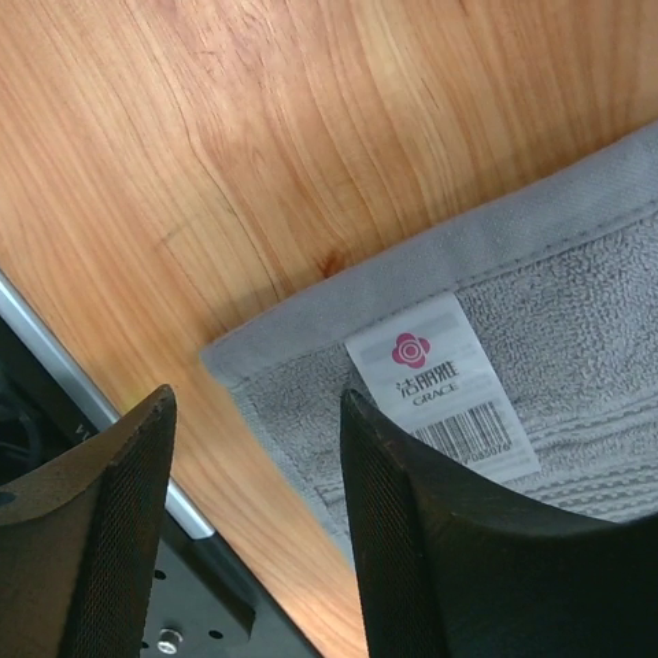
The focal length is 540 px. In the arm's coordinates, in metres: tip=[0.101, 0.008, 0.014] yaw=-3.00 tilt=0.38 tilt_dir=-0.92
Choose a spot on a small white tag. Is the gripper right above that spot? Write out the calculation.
Small white tag: pixel (422, 363)
Spot straight below the gripper: (263, 384)
Gap right in the image: about 0.043 m
Gap up in the image: about 0.014 m
Image right, in the arm's axes = (cos(yaw), sin(yaw)) = (cos(-3.00), sin(-3.00)) = (-0.990, -0.141)
Image up, in the arm's axes = (-sin(yaw), cos(yaw)) = (0.141, -0.990)
Move = gap right * image right + gap up * image up = 0.043 * (-0.990, -0.141) + 0.014 * (0.141, -0.990) = (-0.041, -0.020) m
Target = tip + move = (0.101, 0.008) + (-0.041, -0.020) = (0.060, -0.012) m
Distance to move = sqrt((-0.041)^2 + (-0.020)^2) = 0.046 m
Lined up (within 0.02 m)? 0.046 >= 0.02, so no
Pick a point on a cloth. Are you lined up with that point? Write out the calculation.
Cloth: pixel (566, 273)
Spot straight below the gripper: (263, 384)
Gap right in the image: about 0.072 m
Gap up in the image: about 0.043 m
Image right, in the arm's axes = (cos(yaw), sin(yaw)) = (cos(-3.00), sin(-3.00)) = (-0.990, -0.141)
Image up, in the arm's axes = (-sin(yaw), cos(yaw)) = (0.141, -0.990)
Move = gap right * image right + gap up * image up = 0.072 * (-0.990, -0.141) + 0.043 * (0.141, -0.990) = (-0.065, -0.053) m
Target = tip + move = (0.101, 0.008) + (-0.065, -0.053) = (0.036, -0.045) m
Distance to move = sqrt((-0.065)^2 + (-0.053)^2) = 0.084 m
Lined up (within 0.02 m)? 0.084 >= 0.02, so no
